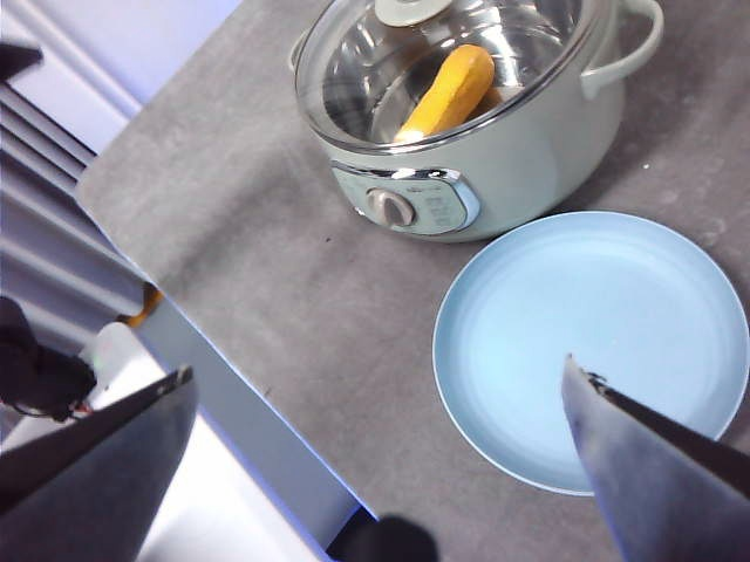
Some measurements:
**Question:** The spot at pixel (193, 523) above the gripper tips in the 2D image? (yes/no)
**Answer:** No.

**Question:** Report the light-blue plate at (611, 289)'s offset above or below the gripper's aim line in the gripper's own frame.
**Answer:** Shift 2.9 inches down.

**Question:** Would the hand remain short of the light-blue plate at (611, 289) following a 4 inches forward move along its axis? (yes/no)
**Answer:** yes

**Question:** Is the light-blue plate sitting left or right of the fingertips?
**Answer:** Right for the light-blue plate.

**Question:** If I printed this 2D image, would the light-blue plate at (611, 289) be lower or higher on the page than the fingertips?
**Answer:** The light-blue plate at (611, 289) is higher in the 2D image.

